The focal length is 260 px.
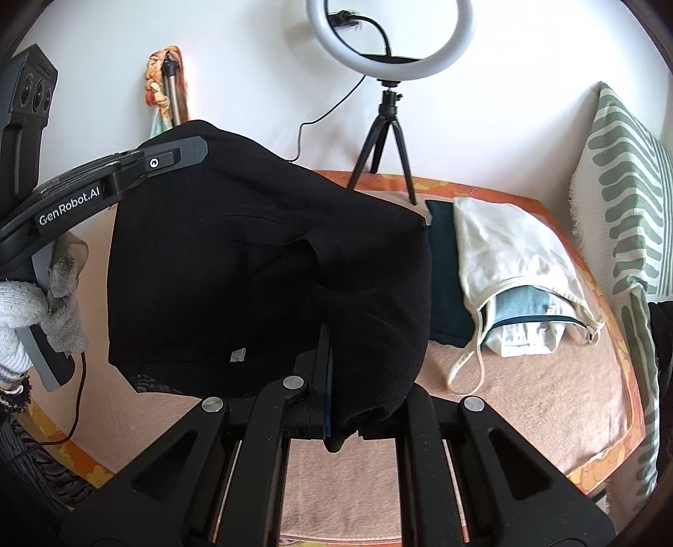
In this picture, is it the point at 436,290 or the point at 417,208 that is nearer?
the point at 436,290

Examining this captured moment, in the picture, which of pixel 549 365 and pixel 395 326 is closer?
pixel 395 326

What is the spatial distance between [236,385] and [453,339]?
0.666 ft

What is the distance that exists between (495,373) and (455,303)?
3.73 inches

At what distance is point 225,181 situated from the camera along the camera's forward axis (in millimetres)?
167

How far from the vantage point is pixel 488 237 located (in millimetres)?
273

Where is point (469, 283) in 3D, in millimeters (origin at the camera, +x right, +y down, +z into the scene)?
(135, 17, 245)

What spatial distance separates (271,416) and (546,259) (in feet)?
1.125

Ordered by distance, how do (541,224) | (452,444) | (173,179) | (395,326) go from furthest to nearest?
(541,224) > (173,179) > (395,326) > (452,444)

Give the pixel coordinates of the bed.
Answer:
(547, 387)

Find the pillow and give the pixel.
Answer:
[626, 185]

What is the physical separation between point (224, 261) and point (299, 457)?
0.168 metres

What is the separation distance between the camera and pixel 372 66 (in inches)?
11.93

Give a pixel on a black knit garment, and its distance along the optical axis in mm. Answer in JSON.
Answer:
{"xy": [269, 269], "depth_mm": 164}

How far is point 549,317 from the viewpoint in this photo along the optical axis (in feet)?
0.758

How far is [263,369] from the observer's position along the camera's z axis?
0.440 ft

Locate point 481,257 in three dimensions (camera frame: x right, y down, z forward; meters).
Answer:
(0.158, -0.010, 0.258)

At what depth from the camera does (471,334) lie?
8.90 inches

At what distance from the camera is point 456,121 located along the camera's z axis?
1.428 ft

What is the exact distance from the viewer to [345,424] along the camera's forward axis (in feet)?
0.238
